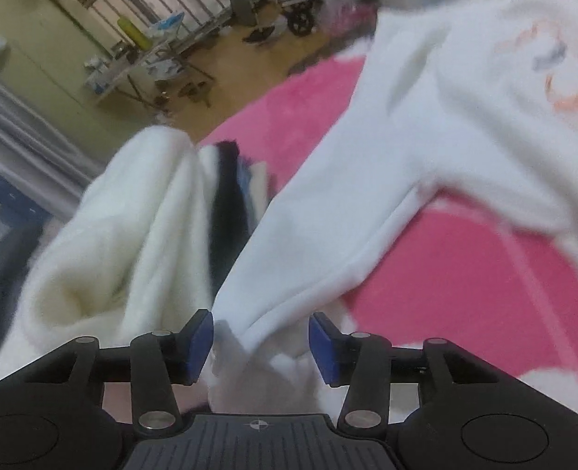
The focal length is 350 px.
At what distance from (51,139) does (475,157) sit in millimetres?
1497

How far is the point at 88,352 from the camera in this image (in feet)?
0.255

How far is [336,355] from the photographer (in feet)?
0.334

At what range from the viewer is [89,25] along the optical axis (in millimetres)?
1562

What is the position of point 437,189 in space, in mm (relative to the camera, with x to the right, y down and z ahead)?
(112, -34, 245)

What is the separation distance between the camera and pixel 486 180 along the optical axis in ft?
0.744

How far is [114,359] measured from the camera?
0.262 ft

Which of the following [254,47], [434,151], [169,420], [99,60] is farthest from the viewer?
[254,47]

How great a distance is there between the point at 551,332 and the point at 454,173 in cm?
13.5

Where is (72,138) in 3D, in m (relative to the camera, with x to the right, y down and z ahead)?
(-0.959, -0.437, 1.303)

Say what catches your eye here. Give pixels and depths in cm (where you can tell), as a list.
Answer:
- pink flowered blanket (468,280): 20.2 cm
- white sweatshirt (468,117)
- metal rack (165,1): 219.1 cm

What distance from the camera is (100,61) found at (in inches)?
59.28

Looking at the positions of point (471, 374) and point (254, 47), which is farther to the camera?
point (254, 47)

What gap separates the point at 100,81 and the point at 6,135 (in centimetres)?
62.8

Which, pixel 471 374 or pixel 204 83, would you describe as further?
pixel 204 83

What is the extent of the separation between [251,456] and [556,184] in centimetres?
23.6

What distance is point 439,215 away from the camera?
23.5 centimetres

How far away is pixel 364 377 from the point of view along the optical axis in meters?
0.078
